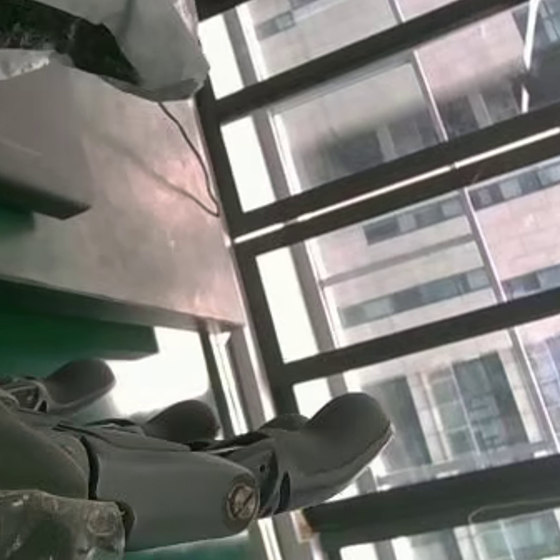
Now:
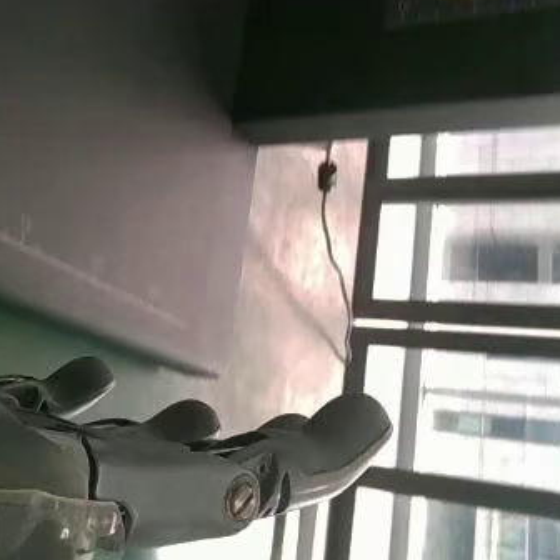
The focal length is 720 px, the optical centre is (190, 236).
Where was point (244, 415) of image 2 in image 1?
[136, 264]
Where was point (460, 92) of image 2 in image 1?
out of view
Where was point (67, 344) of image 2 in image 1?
out of view
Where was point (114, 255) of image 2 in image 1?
out of view
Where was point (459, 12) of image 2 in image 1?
out of view
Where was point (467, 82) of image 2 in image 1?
out of view
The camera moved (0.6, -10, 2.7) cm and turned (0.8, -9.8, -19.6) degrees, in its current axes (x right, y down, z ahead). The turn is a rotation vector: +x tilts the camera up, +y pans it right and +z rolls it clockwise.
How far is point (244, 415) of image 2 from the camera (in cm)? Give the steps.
Match in image 1: (136, 264)
Lens distortion: small
Without the rotation = (136, 264) rotated by (-0.8, 9.8, 19.6) degrees = (249, 275)
Parallax in y = 275 - 415 = -140 px
Pixels from centre = 275 - 236 = 39 px
Depth = (focal length * move down - pixels from centre * move ahead) / parallax = (720 * (-10) - 39 * 2.7) / (-140) = (-7200 - 105.3) / (-140) = -7305.3 / (-140) = 52.2 cm
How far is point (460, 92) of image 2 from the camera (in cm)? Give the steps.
Match in image 1: out of view, so can't triangulate
Depth by eye: about 37.4 cm
